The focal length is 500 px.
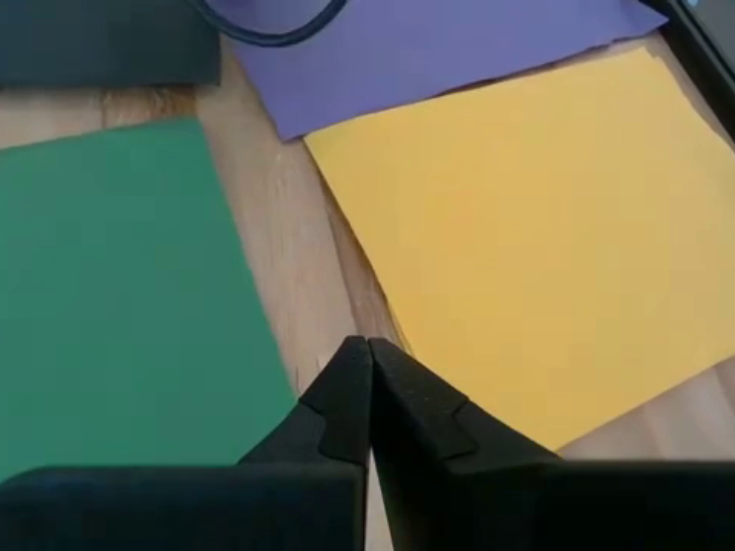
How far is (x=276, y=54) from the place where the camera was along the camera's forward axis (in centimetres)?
35.4

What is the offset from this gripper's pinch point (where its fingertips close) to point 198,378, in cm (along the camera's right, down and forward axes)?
(-8.6, 3.3, 13.4)

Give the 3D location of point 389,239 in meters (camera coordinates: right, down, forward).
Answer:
(0.013, -0.022, 0.304)

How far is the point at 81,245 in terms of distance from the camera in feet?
0.854

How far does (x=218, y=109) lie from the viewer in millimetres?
323

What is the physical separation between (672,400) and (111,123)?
37.4 cm

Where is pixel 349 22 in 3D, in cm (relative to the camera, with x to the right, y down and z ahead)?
(-1.4, -19.6, 38.5)

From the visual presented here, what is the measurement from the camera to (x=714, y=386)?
308 mm

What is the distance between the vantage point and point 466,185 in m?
0.336

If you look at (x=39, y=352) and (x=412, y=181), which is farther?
(x=412, y=181)

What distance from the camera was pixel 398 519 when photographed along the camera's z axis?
8.0 centimetres

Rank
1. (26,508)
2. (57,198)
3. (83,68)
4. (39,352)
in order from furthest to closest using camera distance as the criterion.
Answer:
(83,68), (57,198), (39,352), (26,508)

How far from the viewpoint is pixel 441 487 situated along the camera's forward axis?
6.2 centimetres

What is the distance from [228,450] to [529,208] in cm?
23.9

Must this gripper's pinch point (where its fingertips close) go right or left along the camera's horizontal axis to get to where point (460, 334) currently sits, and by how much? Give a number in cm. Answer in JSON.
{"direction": "right", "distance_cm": 5.0}

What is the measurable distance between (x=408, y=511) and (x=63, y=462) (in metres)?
0.206

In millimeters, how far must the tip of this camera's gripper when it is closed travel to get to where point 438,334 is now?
179

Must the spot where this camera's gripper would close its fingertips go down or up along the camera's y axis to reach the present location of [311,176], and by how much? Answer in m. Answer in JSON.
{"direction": "up", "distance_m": 0.082}

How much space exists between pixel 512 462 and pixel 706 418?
0.989 ft

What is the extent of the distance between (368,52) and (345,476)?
0.384 m

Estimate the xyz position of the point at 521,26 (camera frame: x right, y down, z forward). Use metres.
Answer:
(0.127, -0.207, 0.426)

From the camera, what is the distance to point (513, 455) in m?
0.062

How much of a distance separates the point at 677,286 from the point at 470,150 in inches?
6.24

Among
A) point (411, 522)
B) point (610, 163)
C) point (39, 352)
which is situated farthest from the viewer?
point (610, 163)

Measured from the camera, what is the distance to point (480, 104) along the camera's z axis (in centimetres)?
37.4

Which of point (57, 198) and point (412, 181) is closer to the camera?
point (57, 198)

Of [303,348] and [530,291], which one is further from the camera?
[530,291]
